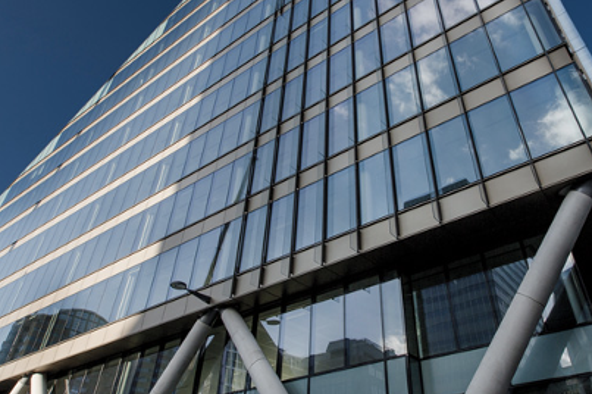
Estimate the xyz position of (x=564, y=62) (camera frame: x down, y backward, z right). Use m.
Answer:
(-4.05, -12.28, 8.08)

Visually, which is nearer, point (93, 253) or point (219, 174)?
point (219, 174)

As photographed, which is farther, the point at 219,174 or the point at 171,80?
the point at 171,80

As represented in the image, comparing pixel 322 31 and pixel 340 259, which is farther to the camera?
pixel 322 31

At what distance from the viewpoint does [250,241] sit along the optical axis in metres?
18.0

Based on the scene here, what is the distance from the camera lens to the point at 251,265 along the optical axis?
17.2 meters

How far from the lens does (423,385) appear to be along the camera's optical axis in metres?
12.4

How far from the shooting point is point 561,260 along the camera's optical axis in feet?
33.2

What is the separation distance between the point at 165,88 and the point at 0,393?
2124 centimetres

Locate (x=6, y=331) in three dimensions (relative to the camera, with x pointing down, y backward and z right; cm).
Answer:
(783, -2957, -1680)

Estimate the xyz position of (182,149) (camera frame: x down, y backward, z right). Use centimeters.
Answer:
(-282, -2690, -637)

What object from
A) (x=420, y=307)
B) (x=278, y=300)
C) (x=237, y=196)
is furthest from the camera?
(x=237, y=196)

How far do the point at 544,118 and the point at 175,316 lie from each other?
15170 millimetres

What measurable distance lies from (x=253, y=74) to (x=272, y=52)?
5.48 ft

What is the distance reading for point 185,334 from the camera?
1967 centimetres

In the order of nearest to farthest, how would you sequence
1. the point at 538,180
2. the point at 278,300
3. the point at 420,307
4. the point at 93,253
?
1. the point at 538,180
2. the point at 420,307
3. the point at 278,300
4. the point at 93,253

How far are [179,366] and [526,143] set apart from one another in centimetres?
1413

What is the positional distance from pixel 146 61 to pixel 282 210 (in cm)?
3231

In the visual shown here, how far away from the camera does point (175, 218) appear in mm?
23139

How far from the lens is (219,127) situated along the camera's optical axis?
25348 mm

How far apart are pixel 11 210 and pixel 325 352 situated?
41.9 metres

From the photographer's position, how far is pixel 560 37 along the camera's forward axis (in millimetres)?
12762

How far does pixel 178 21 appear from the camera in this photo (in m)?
44.2
